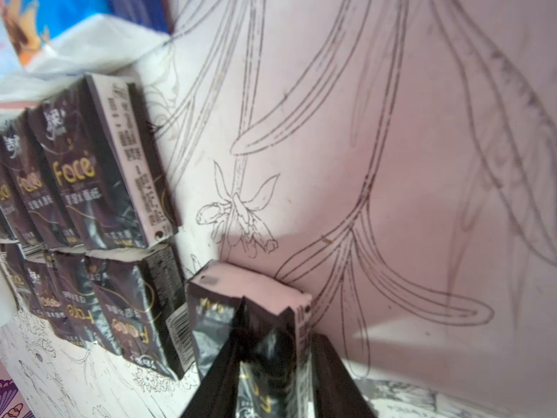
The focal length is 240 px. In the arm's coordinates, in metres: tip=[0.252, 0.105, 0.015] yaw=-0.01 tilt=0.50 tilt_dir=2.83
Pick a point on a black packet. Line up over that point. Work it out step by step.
Black packet: pixel (213, 314)
Where the gripper would land: (277, 350)
Offset right in the picture ~ -0.022 m
Offset up in the picture ~ 0.016 m
Picture right, in the arm's axes = (cos(yaw), sin(yaw)) = (cos(-0.01), sin(-0.01)) = (1.000, -0.010)
Picture up, in the arm's axes = (-sin(yaw), cos(yaw)) = (0.010, 1.000)
Move = offset right * picture right + offset up * picture up = -0.022 * (1.000, -0.010) + 0.016 * (0.010, 1.000) = (-0.022, 0.016) m
Goal = tip + move = (0.252, 0.105) + (-0.022, 0.016) = (0.230, 0.121) m
Distance to move = sqrt((-0.022)**2 + 0.016**2) = 0.027 m
Lined up already (within 0.02 m)? 0.027 >= 0.02, so no
